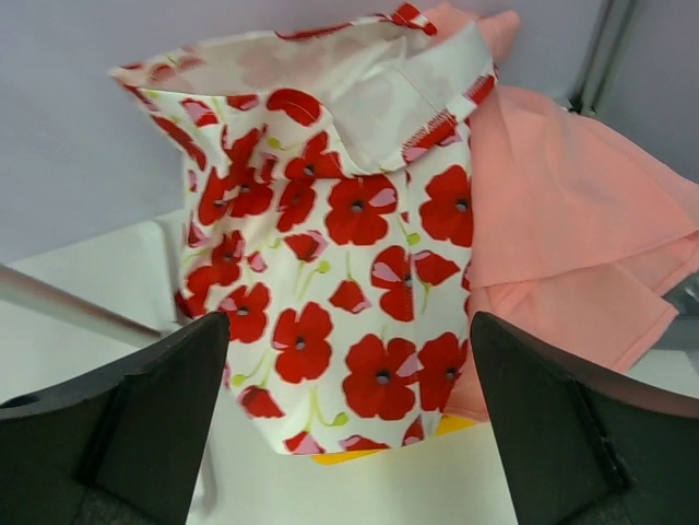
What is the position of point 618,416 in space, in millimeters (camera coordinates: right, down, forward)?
(43, 24, 68)

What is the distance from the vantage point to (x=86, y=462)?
0.233ft

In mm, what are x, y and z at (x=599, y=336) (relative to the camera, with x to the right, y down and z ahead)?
(184, 52, 318)

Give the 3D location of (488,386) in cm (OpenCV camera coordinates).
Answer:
(4.2, 3.7, 13.3)

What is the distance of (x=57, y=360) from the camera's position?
538mm

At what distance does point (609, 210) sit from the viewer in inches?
12.14

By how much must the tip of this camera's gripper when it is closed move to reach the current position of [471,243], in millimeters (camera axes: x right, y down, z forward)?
(87, -37, 162)

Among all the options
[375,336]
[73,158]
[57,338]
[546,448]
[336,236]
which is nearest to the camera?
[546,448]

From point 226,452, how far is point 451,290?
0.985 feet

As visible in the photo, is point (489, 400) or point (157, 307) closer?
point (489, 400)

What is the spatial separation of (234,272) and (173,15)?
23.8 centimetres

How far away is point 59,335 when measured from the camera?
555mm

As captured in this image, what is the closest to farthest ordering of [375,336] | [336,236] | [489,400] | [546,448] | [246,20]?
[546,448]
[489,400]
[375,336]
[336,236]
[246,20]

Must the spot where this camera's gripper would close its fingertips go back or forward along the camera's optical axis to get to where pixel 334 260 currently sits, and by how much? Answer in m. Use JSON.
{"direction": "forward", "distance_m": 0.176}

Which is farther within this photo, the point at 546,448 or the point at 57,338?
the point at 57,338

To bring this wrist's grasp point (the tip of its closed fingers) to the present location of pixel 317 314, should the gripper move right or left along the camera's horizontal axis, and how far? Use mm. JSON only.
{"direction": "left", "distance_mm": 26}

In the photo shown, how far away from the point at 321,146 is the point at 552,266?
7.64 inches

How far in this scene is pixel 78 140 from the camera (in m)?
0.472

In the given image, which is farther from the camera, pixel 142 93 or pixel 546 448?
pixel 142 93

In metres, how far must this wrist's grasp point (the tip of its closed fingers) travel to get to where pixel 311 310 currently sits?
0.187

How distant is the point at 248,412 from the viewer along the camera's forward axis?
331mm

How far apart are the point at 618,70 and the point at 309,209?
1.380ft

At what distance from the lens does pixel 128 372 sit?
92mm

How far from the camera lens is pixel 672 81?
1.388 feet

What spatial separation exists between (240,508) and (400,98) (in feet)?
1.319

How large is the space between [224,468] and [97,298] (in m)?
0.298

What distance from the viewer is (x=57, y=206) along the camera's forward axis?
0.552m
